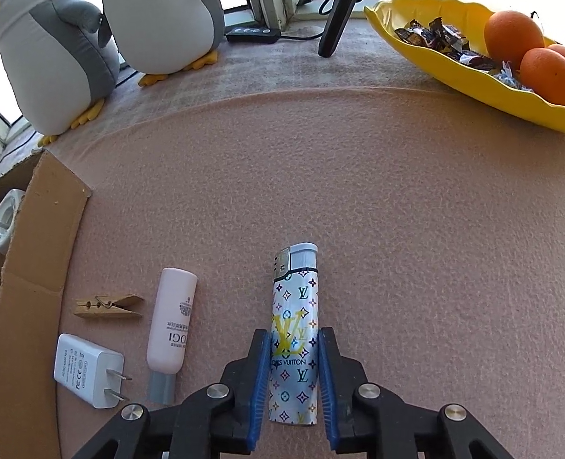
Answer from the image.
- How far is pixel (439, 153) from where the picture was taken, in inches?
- 6.5 inches
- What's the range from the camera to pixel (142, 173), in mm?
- 207 millimeters
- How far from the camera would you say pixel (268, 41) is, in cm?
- 27.6 centimeters
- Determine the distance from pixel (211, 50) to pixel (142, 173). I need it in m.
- 0.176 meters
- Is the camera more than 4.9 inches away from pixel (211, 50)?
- yep
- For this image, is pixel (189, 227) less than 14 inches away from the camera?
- yep
